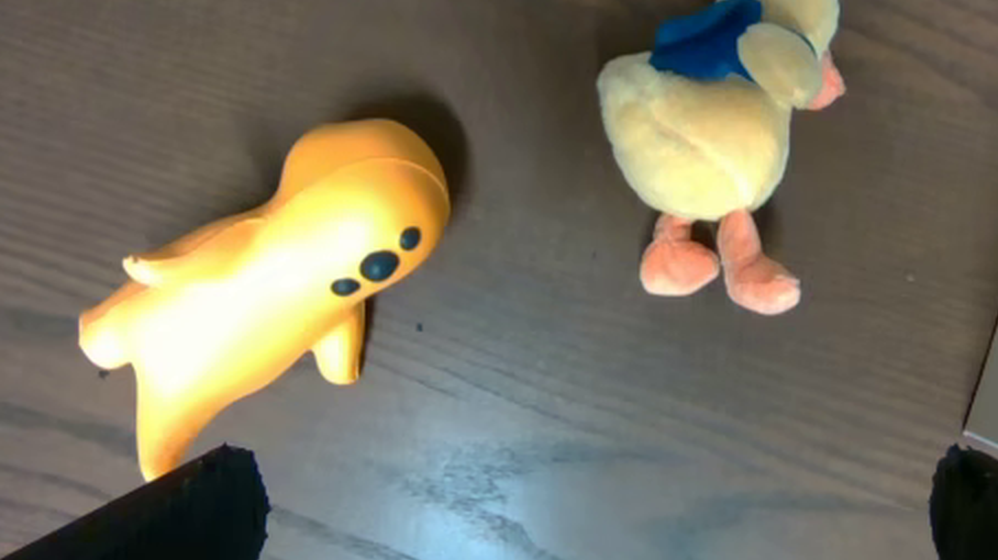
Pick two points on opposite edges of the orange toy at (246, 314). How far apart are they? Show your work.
Actual size ≈ 12.9 cm
Edge pixels: (138, 390), (443, 178)
Apparent size = √((443 − 138)² + (390 − 178)²) = 371 px
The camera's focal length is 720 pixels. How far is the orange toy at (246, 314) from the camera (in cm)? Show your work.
Distance from the camera = focal length × actual size / apparent size = 720 × 12.9 / 371 = 25.0 cm
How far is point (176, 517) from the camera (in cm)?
7.8
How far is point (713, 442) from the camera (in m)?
0.308
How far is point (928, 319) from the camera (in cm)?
31.1
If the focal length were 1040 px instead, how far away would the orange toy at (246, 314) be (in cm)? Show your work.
Distance from the camera = focal length × actual size / apparent size = 1040 × 12.9 / 371 = 36.2 cm
